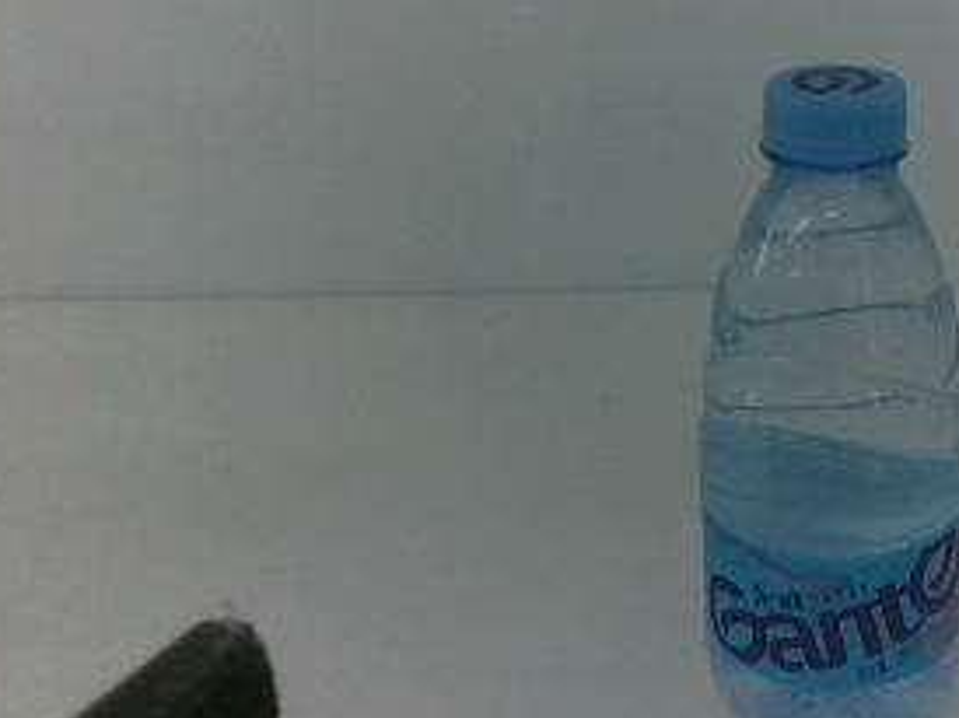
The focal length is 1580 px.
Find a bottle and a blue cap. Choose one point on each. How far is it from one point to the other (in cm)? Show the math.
Bottle: pixel (831, 369), depth ~ 35.2 cm
Blue cap: pixel (831, 103), depth ~ 33.5 cm
Gap in the image plane ~ 5.7 cm
Depth gap = 35.2 - 33.5 = 1.7 cm
Total distance = sqrt(gap in the image plane**2 + depth gap**2) = sqrt(5.7**2 + 1.7**2) = 5.9 cm
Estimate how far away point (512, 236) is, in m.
0.651
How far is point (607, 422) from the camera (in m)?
0.556
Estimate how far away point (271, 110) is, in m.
0.629
